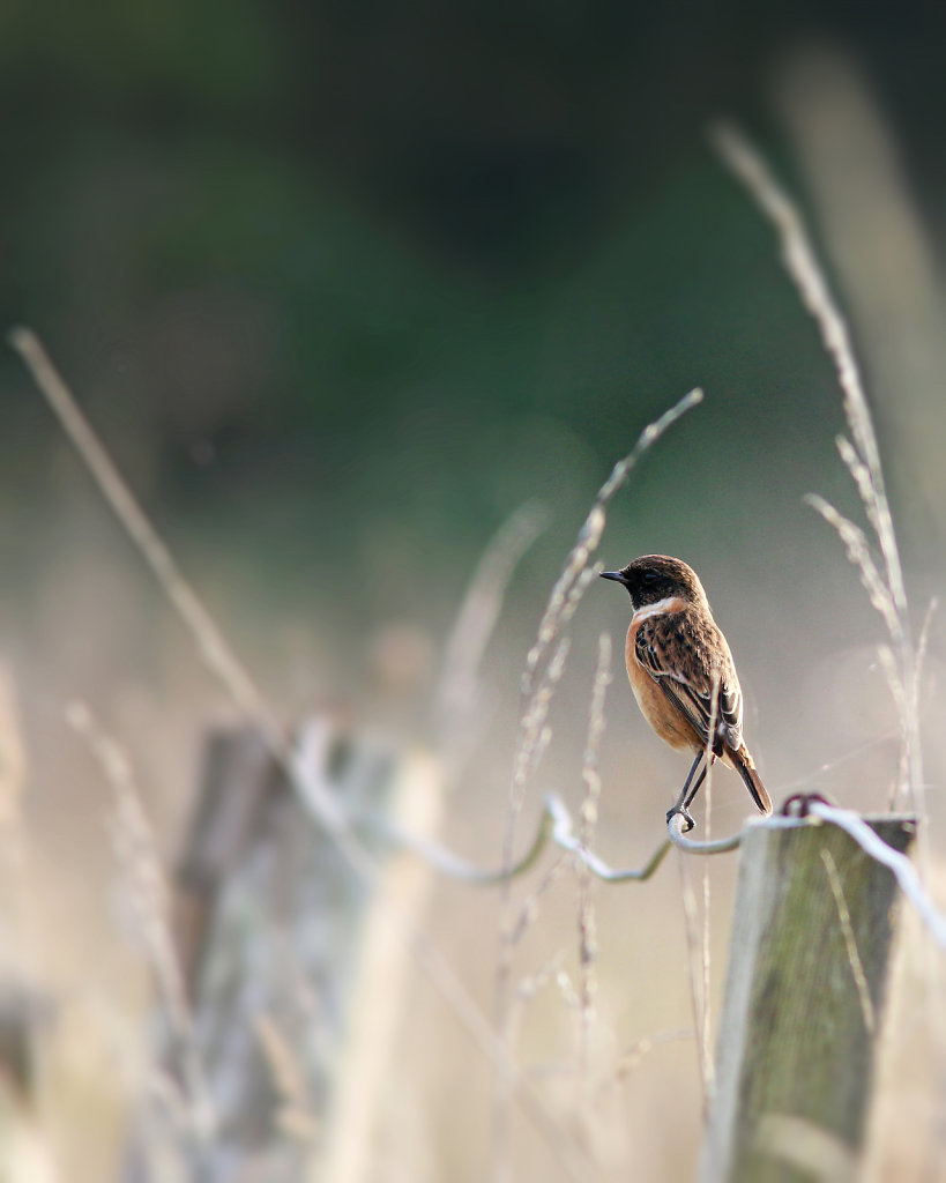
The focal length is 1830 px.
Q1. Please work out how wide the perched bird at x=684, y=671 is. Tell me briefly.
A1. Just about 0.044 m.

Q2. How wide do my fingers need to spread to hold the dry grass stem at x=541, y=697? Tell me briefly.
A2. Somewhere near 0.010 m.

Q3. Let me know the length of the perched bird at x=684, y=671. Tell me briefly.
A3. I'd guess 0.121 m.

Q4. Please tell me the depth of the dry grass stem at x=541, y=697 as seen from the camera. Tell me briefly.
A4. About 0.754 m from the camera.

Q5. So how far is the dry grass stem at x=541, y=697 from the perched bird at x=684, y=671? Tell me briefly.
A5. Estimated: 0.062 m.

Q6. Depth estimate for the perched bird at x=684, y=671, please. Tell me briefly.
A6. 0.765 m, roughly.

